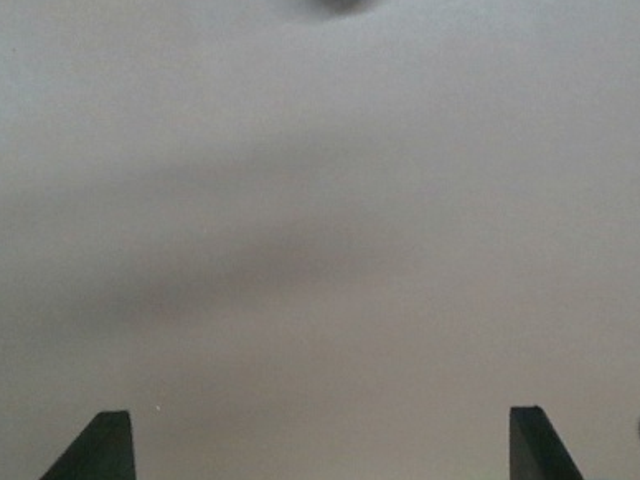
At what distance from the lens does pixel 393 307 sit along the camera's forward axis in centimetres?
64.8

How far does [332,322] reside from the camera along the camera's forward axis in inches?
25.82

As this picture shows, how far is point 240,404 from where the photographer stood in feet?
2.256

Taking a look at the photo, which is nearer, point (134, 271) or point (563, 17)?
point (563, 17)

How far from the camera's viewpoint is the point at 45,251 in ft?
2.129

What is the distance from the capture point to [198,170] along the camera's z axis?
2.024 feet

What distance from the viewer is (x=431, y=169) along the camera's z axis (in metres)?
0.605

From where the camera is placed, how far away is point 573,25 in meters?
0.559

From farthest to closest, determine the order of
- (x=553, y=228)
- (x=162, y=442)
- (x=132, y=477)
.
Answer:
(x=162, y=442) > (x=553, y=228) > (x=132, y=477)

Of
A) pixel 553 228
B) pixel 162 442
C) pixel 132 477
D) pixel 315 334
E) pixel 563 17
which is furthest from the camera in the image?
pixel 162 442

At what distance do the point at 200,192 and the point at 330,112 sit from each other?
14.7cm

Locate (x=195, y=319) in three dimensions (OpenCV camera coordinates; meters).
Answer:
(-0.124, 0.078, 0.662)

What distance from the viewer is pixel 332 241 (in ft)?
2.069

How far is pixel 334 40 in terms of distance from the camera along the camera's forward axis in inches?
22.63

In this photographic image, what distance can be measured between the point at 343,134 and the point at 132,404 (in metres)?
0.358

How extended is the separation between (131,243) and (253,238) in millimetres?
120

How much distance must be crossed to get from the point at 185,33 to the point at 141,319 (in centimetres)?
28.6

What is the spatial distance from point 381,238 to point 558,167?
0.604ft

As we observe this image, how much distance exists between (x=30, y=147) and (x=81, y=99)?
0.227ft

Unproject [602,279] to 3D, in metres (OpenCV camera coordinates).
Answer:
(0.285, 0.040, 0.628)

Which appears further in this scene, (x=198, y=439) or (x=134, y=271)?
(x=198, y=439)

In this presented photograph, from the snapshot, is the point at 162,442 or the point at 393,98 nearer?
the point at 393,98

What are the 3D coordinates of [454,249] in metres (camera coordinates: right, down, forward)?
(0.133, 0.009, 0.627)
